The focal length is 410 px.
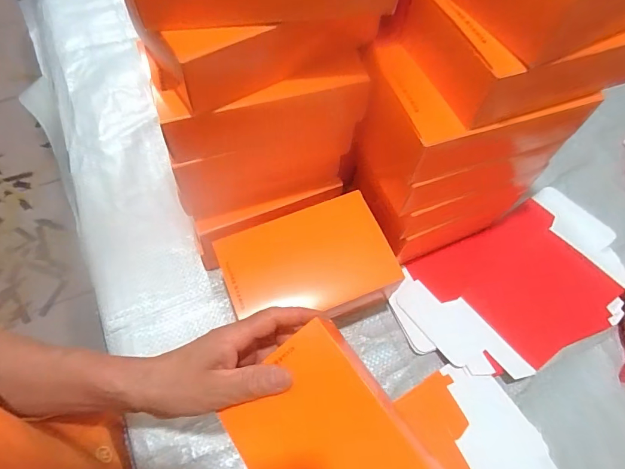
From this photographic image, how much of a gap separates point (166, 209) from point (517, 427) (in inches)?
16.98

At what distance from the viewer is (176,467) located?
357mm

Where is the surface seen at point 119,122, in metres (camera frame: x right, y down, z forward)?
(-0.256, -0.148, 0.536)

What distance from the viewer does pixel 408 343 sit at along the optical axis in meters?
0.427

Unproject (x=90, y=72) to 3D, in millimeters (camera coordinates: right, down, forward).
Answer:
(-318, -231, 577)

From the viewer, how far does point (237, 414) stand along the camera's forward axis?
0.280 metres

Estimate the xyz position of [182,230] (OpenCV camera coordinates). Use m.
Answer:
(-0.152, -0.004, 0.475)

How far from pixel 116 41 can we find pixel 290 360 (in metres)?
0.573

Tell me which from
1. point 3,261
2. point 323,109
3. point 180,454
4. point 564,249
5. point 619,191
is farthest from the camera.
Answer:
point 3,261

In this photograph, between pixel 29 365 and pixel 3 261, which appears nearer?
pixel 29 365

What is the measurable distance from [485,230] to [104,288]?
434mm

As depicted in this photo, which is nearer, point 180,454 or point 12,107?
point 180,454

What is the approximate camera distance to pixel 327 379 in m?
0.276

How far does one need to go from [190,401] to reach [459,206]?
27.7cm

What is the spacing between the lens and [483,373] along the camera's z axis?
407mm

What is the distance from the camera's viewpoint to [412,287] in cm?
44.9

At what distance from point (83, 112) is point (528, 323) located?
59.8 cm

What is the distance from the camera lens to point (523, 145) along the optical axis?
0.325 meters

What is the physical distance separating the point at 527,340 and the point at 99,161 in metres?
0.534

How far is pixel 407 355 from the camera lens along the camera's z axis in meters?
0.422

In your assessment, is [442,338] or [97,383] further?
[442,338]

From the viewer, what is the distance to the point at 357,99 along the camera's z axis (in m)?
0.311

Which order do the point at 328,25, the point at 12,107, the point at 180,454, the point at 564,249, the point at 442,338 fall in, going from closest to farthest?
the point at 328,25 → the point at 180,454 → the point at 442,338 → the point at 564,249 → the point at 12,107
